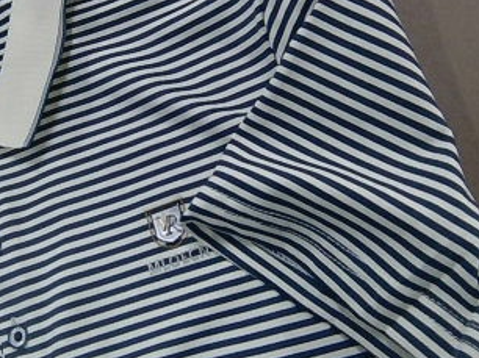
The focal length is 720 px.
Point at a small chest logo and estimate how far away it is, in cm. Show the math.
Location: (166, 229)
Endpoints: (165, 206), (169, 245)
Span in the image = sqrt((169 - 165)**2 + (245 - 206)**2) = 39 px
True span ~ 1.9 cm
Depth = focal length * true span / span in the image = 720 * 1.9 / 39 = 35.1 cm
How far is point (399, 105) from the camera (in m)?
0.304
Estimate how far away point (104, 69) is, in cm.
37.9
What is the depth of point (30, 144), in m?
0.382
